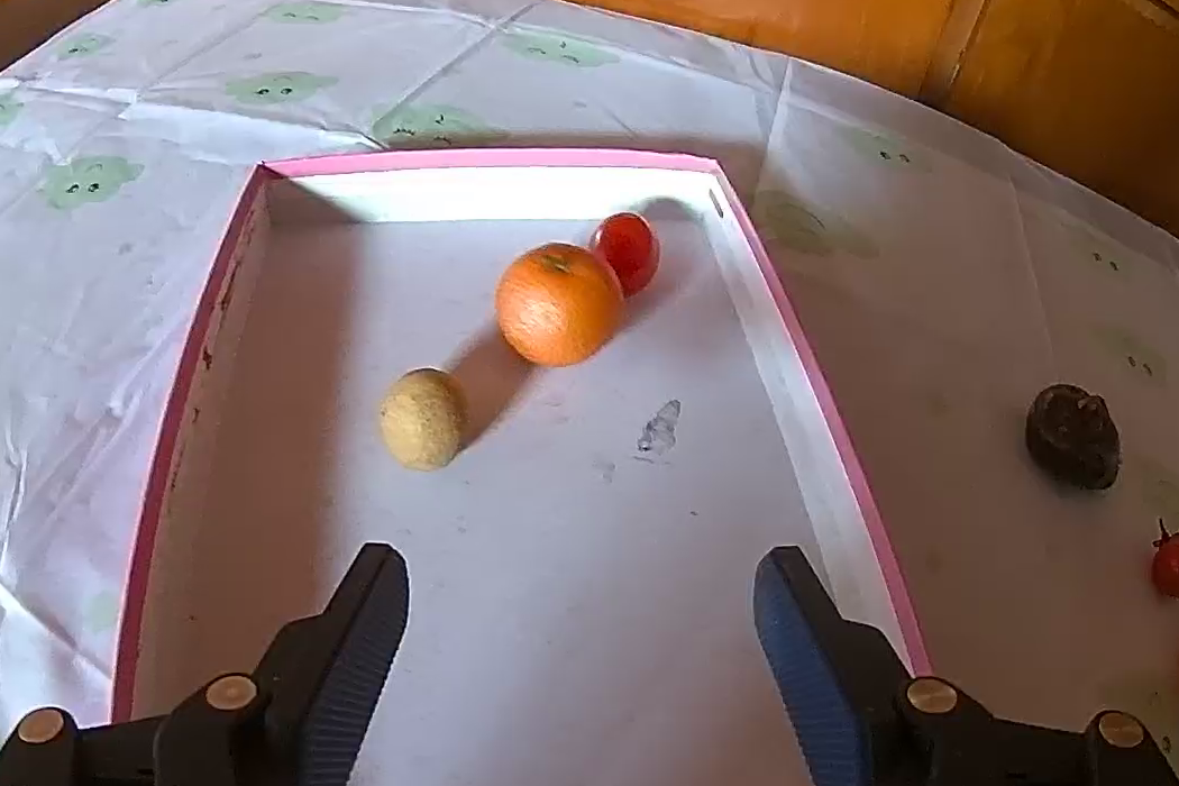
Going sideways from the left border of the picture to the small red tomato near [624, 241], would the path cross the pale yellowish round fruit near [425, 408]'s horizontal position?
Yes
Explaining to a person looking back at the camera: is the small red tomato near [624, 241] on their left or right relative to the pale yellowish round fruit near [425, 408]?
Left
